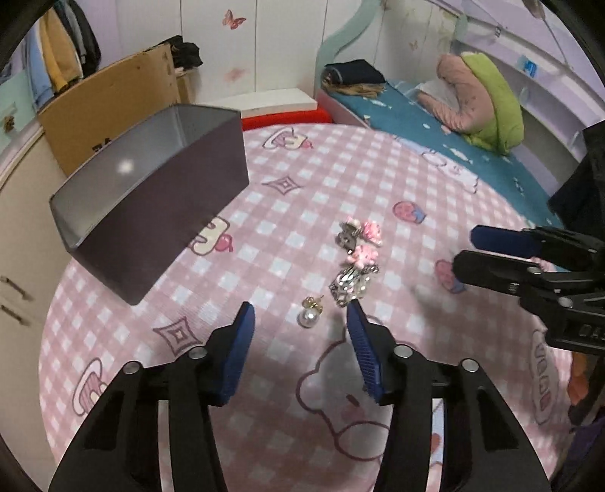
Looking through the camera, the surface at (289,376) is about 5 in away.
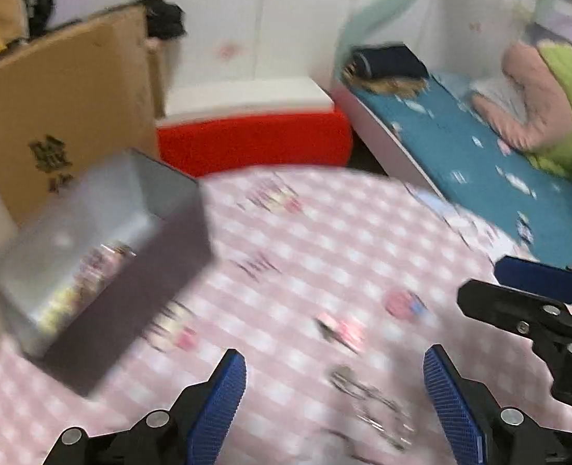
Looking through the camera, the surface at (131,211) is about 10 in away.
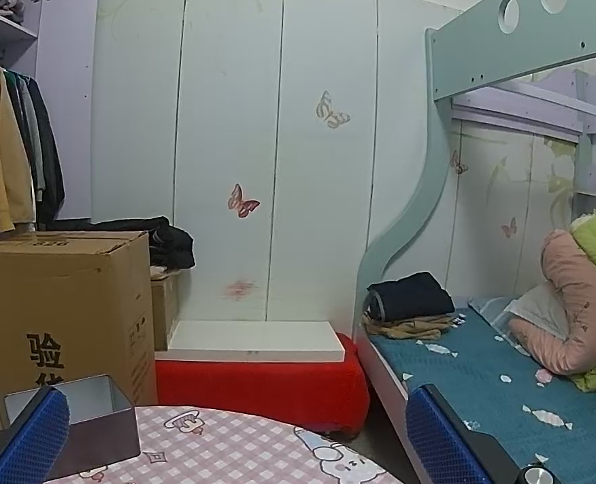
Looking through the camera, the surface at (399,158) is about 67 in away.
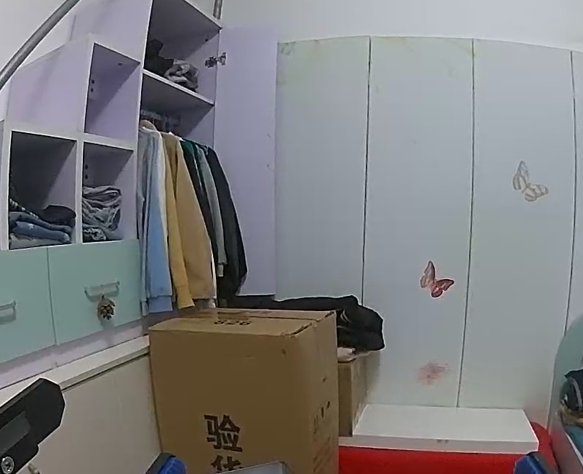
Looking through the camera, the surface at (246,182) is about 69 in away.
